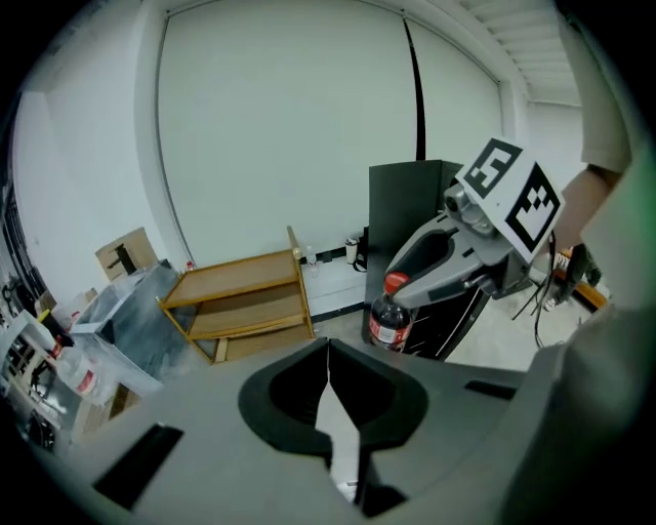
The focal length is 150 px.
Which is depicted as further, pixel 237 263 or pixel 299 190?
pixel 299 190

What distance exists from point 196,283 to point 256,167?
713mm

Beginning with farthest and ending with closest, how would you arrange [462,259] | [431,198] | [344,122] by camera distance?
[344,122]
[431,198]
[462,259]

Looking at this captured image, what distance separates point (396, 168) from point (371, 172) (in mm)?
168

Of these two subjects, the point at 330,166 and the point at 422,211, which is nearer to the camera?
the point at 422,211

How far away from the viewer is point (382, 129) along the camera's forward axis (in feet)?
2.748

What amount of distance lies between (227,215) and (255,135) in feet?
1.638

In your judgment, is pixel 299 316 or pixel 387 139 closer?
pixel 299 316

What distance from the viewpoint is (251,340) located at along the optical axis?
1.044m

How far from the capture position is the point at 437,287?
12.7cm

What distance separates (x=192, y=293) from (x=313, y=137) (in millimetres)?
1053

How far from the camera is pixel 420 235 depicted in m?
0.184

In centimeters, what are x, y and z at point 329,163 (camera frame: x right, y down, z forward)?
(1.1, -62.0, 87.2)

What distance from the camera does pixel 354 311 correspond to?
1.272 meters

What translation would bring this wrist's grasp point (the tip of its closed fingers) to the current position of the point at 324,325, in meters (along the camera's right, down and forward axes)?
(-0.035, 0.453, 1.081)

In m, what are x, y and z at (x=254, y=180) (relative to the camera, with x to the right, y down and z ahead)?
(-0.427, -0.479, 0.797)

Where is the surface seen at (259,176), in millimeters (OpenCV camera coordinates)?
(-395, -500, 794)

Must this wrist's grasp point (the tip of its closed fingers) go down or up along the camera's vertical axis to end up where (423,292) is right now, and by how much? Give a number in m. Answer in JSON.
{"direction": "up", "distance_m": 0.024}

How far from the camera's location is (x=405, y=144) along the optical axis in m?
0.924

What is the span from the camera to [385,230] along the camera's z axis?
54.1cm

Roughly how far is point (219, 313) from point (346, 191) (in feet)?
3.638

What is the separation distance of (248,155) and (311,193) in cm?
43.6

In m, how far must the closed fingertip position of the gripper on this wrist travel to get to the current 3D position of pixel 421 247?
0.155

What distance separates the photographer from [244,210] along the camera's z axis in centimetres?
85.6

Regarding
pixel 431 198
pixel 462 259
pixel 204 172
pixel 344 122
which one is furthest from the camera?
pixel 344 122

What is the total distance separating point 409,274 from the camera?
7.59 inches

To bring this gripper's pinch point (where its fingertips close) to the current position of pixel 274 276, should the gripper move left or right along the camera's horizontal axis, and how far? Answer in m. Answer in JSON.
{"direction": "left", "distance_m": 0.232}
